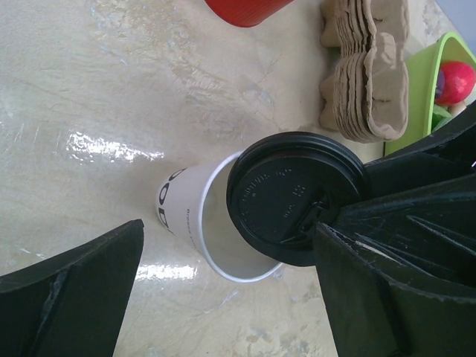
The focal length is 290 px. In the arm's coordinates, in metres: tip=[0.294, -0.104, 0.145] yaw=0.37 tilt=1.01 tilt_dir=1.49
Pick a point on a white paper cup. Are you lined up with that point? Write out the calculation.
White paper cup: at (190, 202)
Going straight down, the gripper lands at: (195, 221)
Error right in the image ≈ -0.002 m
Error up in the image ≈ 0.011 m
Image right, in the arm's axes = (cos(yaw), sin(yaw)) = (cos(0.37), sin(0.37)) = (0.932, 0.362)
Image up, in the arm's axes = (-sin(yaw), cos(yaw)) = (-0.362, 0.932)
Move = error right * image right + error up * image up = -0.002 * (0.932, 0.362) + 0.011 * (-0.362, 0.932) = (-0.006, 0.010) m
Goal = tip + move = (0.294, -0.104) + (-0.006, 0.010) = (0.288, -0.094) m
Distance to move = sqrt((-0.006)^2 + 0.010^2) = 0.012 m
Lined up (within 0.02 m)? 0.012 < 0.02, so yes
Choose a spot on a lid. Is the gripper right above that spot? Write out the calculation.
Lid: at (291, 181)
Going straight down, the gripper lands at: (195, 221)
Error right in the image ≈ 0.035 m
Error up in the image ≈ 0.025 m
Image right, in the arm's axes = (cos(yaw), sin(yaw)) = (cos(0.37), sin(0.37)) = (0.932, 0.362)
Image up, in the arm's axes = (-sin(yaw), cos(yaw)) = (-0.362, 0.932)
Move = error right * image right + error up * image up = 0.035 * (0.932, 0.362) + 0.025 * (-0.362, 0.932) = (0.024, 0.036) m
Goal = tip + move = (0.294, -0.104) + (0.024, 0.036) = (0.318, -0.068) m
Distance to move = sqrt(0.024^2 + 0.036^2) = 0.043 m
Lined up (within 0.02 m)? 0.043 >= 0.02, so no
